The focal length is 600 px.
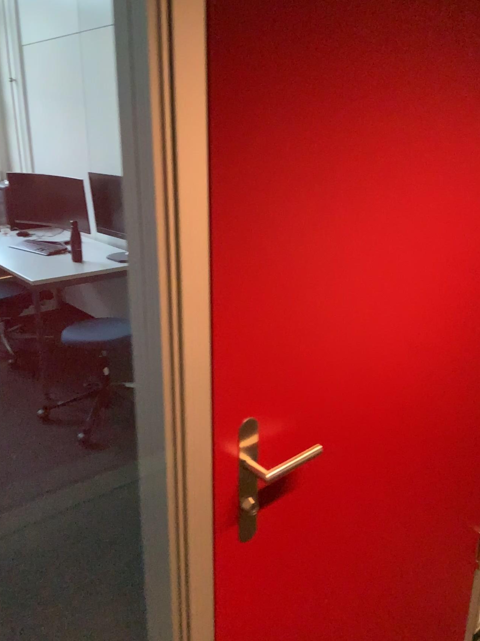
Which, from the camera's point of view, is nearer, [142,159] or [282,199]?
[142,159]

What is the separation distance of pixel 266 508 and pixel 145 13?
0.81 m

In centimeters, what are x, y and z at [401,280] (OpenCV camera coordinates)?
(31, -8, 116)

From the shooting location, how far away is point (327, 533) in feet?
4.00

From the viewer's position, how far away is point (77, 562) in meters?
2.27

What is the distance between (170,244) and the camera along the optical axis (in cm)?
80

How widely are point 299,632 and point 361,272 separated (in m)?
0.75

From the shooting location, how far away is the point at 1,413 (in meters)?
3.37

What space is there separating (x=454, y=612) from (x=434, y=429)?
27.7 inches

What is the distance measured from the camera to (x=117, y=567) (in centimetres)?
225

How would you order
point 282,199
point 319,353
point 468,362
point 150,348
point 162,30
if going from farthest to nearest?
point 468,362, point 319,353, point 282,199, point 150,348, point 162,30

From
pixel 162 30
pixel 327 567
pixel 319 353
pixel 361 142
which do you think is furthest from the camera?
pixel 327 567

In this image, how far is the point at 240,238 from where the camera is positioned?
0.87 metres

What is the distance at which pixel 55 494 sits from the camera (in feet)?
8.71

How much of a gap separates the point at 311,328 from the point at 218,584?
470 millimetres

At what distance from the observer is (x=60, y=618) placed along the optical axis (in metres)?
2.02

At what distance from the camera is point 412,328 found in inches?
48.6

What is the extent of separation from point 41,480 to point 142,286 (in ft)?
7.25

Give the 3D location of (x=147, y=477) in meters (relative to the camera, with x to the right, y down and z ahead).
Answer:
(-0.14, 0.24, 0.92)

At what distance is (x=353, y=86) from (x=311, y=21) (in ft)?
0.44

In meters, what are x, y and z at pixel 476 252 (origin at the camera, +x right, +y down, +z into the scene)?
(0.53, -0.15, 1.33)

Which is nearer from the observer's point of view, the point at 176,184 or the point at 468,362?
the point at 176,184

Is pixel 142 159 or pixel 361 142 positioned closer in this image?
pixel 142 159
